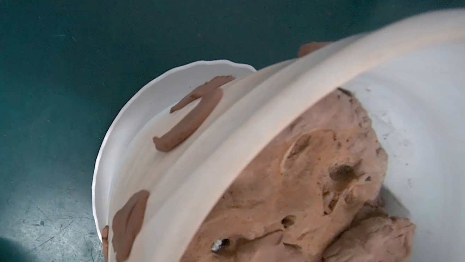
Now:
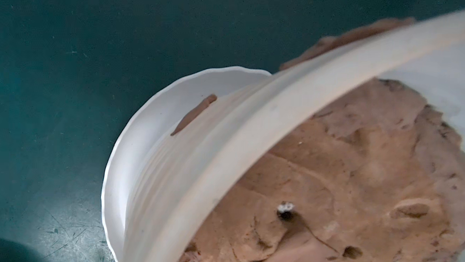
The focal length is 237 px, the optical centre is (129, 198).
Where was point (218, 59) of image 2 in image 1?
[206, 52]
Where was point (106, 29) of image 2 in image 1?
[96, 13]
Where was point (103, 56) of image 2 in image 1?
[93, 41]
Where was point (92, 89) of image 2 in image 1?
[80, 75]
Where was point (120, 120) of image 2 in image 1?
[109, 109]
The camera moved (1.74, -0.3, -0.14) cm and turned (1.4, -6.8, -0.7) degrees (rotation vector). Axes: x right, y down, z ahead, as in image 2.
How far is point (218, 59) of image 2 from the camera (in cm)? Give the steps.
In image 1: (206, 52)
Lens distortion: small, but non-square pixels can throw off triangulation
Depth ~ 20.5 cm
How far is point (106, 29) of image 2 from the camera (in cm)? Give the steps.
In image 1: (96, 13)
Lens distortion: small, but non-square pixels can throw off triangulation
Depth ~ 19.9 cm
